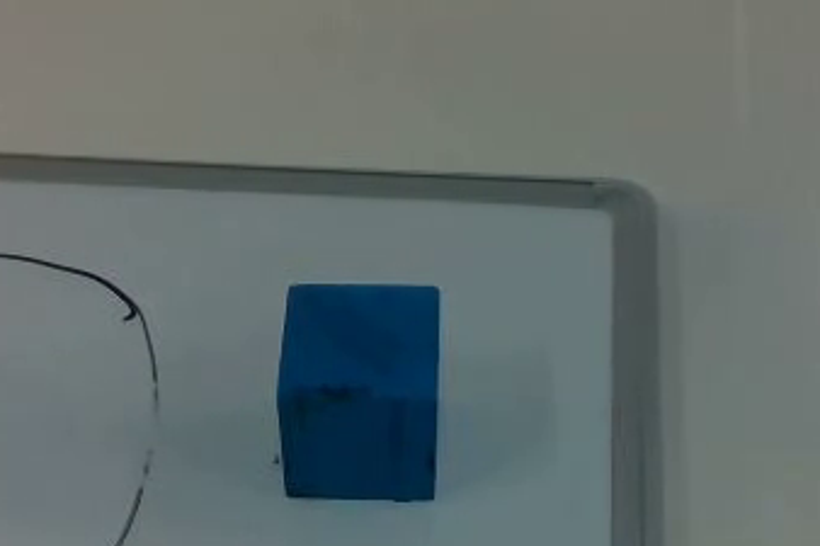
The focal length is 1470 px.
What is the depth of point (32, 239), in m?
0.563
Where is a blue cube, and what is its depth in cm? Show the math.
Pixel: (362, 343)
Opposite edges: (354, 499), (360, 286)
Span in pixels = √((360 - 354)² + (499 - 286)²) = 213 px
Physical span ≈ 6.8 cm
Distance = focal length · physical span / span in pixels = 1470 · 6.8 / 213 = 46.9 cm
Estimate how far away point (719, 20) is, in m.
0.664
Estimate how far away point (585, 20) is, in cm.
66.5
